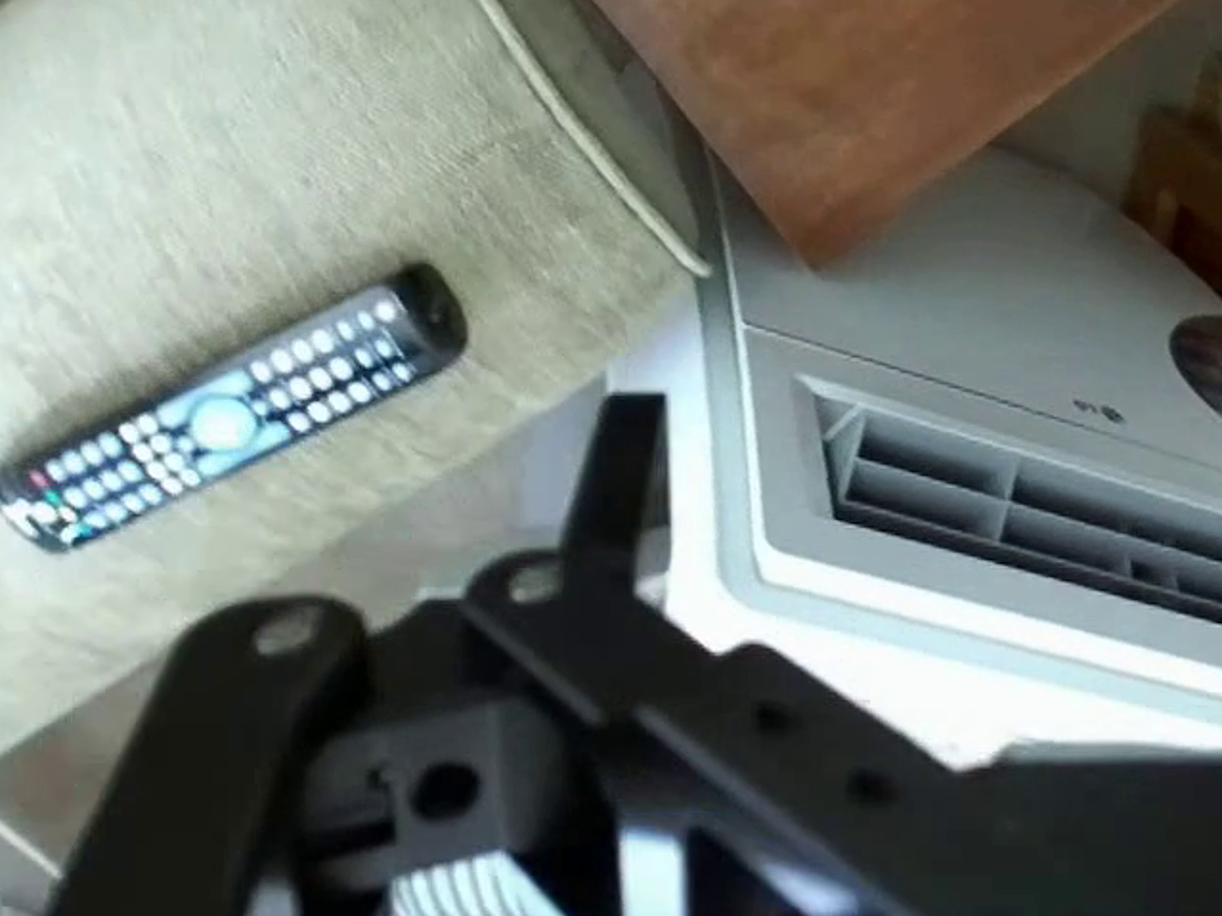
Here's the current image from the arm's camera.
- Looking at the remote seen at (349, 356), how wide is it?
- 4.4 cm
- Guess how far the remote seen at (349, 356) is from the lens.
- 58.8 cm
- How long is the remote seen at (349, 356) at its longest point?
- 20.5 cm
